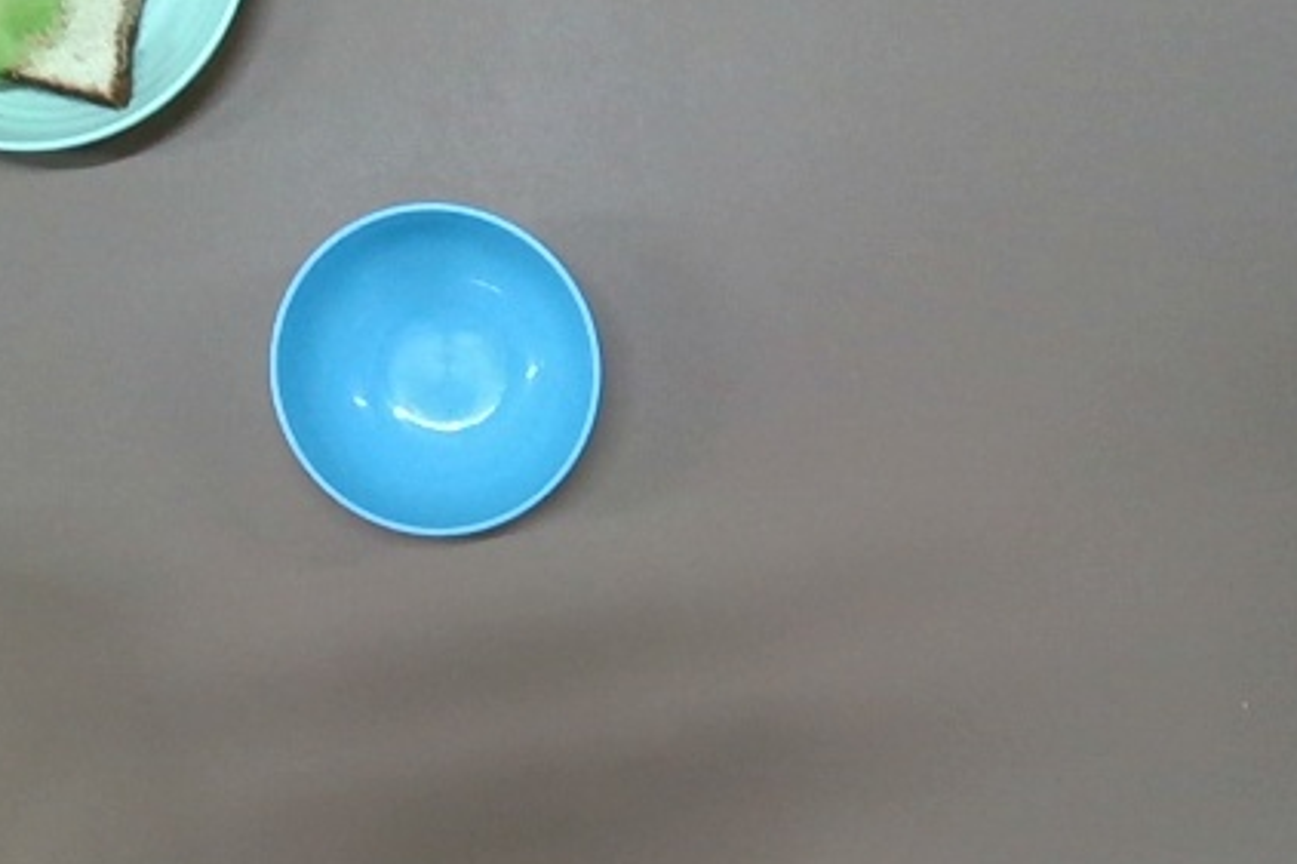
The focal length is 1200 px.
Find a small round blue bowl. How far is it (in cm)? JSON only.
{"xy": [434, 358], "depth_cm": 52.4}
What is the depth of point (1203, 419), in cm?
55.4
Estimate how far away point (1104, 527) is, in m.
0.562
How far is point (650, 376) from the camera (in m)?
0.542
